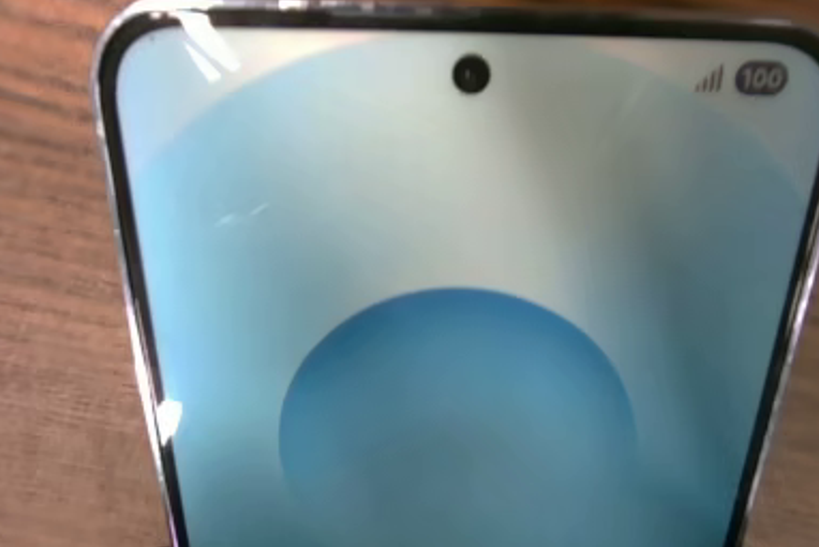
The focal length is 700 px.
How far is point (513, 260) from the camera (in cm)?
7.4
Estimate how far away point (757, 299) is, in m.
0.076
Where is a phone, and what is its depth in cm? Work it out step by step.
Pixel: (459, 277)
Endpoints: (136, 361), (787, 361)
Size in pixels = 787 - 136 = 651 px
Real size: about 7.4 cm
Distance = focal length * real size / size in pixels = 700 * 7.4 / 651 = 8.0 cm
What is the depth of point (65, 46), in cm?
7.2
